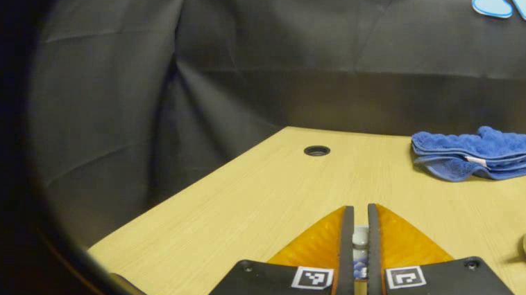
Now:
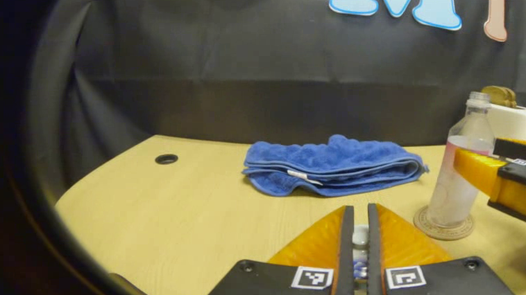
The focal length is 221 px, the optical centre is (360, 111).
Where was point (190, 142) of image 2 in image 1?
[333, 134]
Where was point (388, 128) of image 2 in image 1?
[520, 122]
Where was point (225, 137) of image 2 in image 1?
[368, 129]
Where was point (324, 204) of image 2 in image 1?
[494, 187]
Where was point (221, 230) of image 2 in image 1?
[421, 216]
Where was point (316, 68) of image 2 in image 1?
[468, 64]
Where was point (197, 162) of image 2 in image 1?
[354, 152]
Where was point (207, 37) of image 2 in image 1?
[357, 30]
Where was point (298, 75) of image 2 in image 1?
[452, 70]
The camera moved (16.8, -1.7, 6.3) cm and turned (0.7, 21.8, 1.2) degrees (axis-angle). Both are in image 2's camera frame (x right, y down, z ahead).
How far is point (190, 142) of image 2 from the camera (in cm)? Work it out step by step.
Match in image 1: (333, 134)
Lens distortion: too large to triangulate
Depth by eye ≈ 46.5 cm
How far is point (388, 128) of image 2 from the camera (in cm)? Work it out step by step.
Match in image 1: (520, 122)
Lens distortion: too large to triangulate
Depth by eye ≈ 58.4 cm
